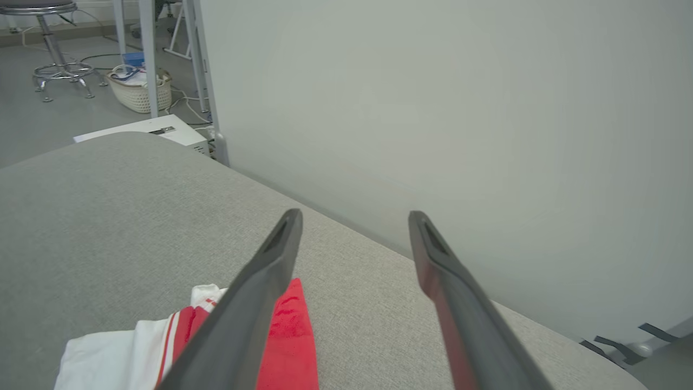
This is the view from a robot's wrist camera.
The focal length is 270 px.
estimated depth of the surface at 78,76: 147.4 centimetres
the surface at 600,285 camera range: 47.7 centimetres
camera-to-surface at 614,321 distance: 50.0 centimetres
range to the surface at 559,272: 50.6 centimetres
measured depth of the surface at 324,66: 53.0 centimetres
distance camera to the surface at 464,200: 52.9 centimetres
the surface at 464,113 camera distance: 44.6 centimetres
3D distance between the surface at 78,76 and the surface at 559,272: 235.2 centimetres
